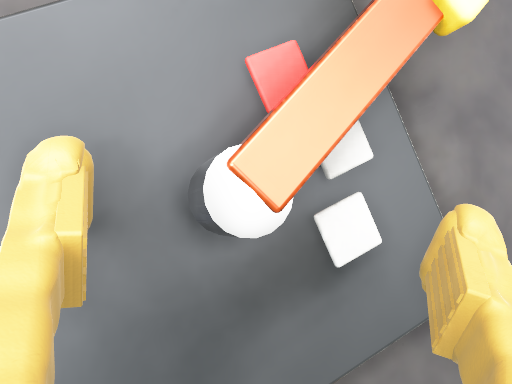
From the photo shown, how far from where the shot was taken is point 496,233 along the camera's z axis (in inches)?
4.88

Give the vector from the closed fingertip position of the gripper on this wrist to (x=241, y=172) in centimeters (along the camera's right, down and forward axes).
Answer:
(-0.8, -1.1, -0.7)

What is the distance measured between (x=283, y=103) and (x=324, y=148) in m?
0.018

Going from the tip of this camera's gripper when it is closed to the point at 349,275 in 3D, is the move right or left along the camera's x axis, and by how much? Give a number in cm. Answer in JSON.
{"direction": "right", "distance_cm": 3.2}

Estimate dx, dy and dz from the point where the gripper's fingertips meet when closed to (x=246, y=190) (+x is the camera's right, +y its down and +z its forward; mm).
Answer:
(-6, -6, -6)

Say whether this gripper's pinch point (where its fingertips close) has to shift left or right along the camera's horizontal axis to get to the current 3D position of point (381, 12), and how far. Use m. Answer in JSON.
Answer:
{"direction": "right", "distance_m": 0.037}

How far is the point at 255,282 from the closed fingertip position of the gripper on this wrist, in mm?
34

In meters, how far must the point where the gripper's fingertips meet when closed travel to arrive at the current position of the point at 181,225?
0.033

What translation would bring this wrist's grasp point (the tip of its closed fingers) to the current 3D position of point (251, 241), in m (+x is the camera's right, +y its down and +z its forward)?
(-0.005, 0.012, 0.022)

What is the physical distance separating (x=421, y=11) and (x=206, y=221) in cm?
10.0

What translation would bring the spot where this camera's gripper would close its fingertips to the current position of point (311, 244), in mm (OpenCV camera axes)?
(17, 13, 30)

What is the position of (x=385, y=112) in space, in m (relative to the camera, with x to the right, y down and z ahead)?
(0.052, -0.032, 0.179)

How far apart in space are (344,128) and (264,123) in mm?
26

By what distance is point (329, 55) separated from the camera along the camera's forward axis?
14.0cm

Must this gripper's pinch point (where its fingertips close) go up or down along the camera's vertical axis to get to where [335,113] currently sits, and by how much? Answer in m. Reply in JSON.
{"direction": "up", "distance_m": 0.030}

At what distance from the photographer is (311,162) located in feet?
0.443

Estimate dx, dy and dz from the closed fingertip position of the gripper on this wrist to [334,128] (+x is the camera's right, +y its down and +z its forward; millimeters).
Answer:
(21, -25, 3)

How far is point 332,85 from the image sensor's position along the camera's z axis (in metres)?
0.139

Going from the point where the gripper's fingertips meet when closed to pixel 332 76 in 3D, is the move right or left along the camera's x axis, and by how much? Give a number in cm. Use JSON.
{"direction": "right", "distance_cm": 2.0}

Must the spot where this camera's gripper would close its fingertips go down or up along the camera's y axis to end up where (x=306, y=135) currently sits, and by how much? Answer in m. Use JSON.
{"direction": "up", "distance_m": 0.023}
